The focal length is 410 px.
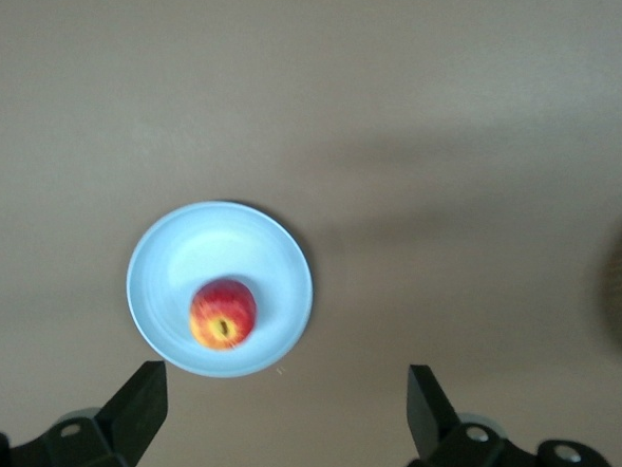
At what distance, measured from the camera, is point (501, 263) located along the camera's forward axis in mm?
482

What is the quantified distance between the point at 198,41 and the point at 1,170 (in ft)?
0.821

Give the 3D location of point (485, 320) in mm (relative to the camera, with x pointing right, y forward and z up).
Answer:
(213, 496, -106)

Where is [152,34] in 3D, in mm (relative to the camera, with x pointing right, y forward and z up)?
(-161, 415, 203)

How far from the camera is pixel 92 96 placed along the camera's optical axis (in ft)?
1.389

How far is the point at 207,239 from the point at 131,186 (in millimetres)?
99

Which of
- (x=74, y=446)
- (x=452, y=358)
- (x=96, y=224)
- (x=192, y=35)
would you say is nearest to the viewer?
(x=74, y=446)

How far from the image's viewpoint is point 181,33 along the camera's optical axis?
1.364ft

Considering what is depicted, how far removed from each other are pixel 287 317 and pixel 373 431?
0.643 ft

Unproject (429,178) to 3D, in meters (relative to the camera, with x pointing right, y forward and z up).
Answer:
(0.133, 0.458, 0.062)

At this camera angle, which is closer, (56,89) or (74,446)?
(74,446)

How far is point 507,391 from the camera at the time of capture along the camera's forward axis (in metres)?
0.518

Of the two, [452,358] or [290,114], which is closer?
[290,114]

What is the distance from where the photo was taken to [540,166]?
0.461 metres

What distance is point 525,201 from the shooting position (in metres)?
0.469

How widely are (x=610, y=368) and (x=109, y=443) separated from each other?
2.006 ft

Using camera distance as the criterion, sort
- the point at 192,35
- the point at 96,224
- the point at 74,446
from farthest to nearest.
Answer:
1. the point at 96,224
2. the point at 192,35
3. the point at 74,446

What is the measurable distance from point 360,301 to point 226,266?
161 mm

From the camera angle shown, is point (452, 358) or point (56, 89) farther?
point (452, 358)

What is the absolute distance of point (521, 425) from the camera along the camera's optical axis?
529mm

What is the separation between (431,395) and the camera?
0.125 metres

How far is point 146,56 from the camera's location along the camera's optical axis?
1.373 feet

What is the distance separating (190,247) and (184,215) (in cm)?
4.1
